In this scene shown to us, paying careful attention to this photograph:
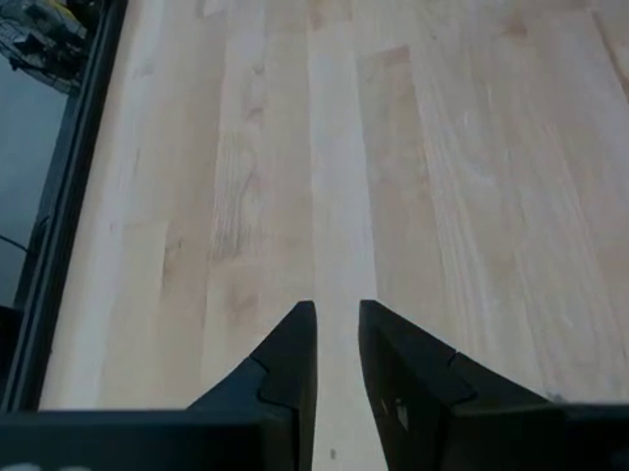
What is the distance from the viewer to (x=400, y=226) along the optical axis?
326 mm

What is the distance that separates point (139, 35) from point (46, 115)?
198.9 centimetres

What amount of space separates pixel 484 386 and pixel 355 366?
9.52 inches

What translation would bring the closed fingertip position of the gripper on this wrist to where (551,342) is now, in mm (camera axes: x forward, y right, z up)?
(158, 142, -46)

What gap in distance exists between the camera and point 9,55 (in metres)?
1.660

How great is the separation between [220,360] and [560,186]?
0.279 m

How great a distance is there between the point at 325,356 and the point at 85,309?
237 mm

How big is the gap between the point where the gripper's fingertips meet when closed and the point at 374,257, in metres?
0.217

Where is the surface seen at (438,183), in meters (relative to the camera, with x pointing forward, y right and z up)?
(0.331, 0.095, 0.040)

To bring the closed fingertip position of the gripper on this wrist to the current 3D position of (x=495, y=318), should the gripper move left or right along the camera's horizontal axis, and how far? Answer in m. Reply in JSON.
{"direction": "right", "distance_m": 0.114}

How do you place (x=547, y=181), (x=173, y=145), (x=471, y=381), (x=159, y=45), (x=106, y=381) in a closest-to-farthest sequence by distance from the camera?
(x=471, y=381) → (x=547, y=181) → (x=106, y=381) → (x=173, y=145) → (x=159, y=45)

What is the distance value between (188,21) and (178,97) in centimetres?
12.0

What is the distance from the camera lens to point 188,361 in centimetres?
33.5

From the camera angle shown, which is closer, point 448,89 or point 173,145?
point 448,89

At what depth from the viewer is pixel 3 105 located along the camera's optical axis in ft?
7.446

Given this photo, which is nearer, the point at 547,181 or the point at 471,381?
the point at 471,381

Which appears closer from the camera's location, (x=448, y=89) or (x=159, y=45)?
(x=448, y=89)

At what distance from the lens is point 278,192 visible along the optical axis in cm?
37.3

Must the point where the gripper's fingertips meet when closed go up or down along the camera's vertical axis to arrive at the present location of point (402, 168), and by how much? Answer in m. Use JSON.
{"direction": "up", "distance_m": 0.075}

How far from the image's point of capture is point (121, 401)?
338mm

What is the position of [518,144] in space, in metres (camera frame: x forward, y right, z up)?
(0.325, 0.152, 0.068)

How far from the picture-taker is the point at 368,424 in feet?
0.916

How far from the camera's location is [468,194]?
321mm

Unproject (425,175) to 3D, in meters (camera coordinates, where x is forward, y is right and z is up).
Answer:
(0.337, 0.086, 0.047)

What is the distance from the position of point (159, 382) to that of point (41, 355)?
0.428 ft

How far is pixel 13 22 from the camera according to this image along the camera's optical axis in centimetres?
145.4

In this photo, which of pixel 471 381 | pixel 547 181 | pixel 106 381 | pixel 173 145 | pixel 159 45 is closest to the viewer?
pixel 471 381
